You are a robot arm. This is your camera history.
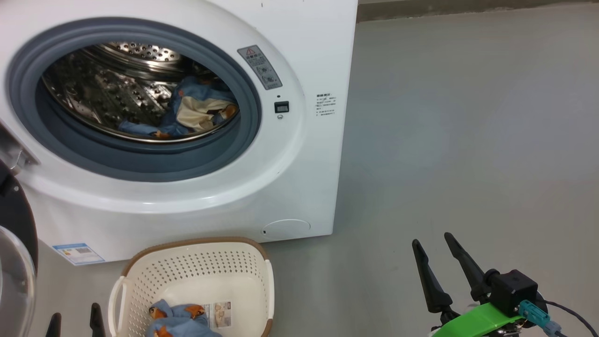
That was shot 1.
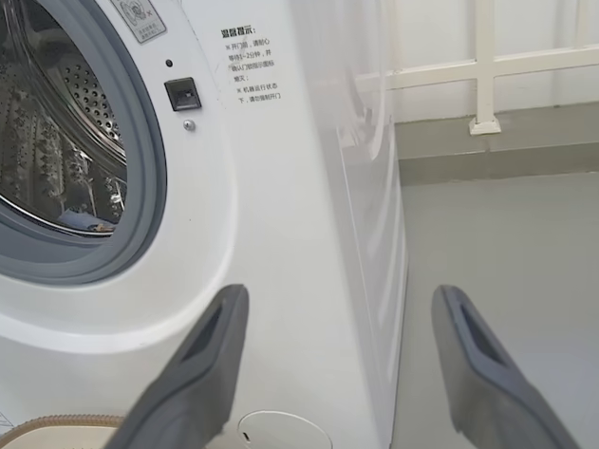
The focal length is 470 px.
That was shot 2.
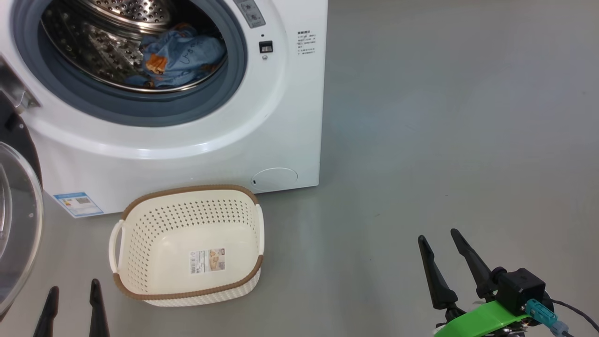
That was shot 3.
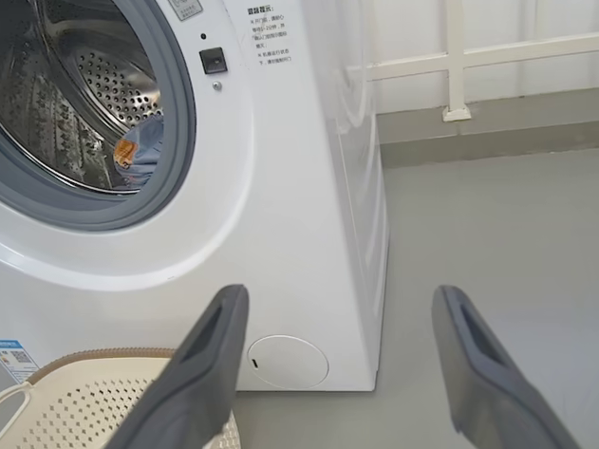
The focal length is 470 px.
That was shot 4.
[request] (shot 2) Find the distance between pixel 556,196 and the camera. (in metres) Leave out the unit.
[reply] 0.912
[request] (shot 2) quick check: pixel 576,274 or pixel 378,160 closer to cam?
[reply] pixel 378,160
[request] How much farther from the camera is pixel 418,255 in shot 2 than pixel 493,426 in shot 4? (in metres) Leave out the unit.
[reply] 0.782
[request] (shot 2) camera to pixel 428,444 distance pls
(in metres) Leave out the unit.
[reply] 0.547
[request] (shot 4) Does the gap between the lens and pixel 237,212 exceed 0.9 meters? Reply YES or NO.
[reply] NO.
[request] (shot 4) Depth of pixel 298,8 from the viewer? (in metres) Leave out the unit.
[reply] 0.370
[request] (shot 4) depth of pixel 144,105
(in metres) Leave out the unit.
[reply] 0.780
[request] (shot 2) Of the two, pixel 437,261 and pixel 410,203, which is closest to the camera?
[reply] pixel 437,261
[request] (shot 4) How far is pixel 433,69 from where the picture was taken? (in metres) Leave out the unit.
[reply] 1.129
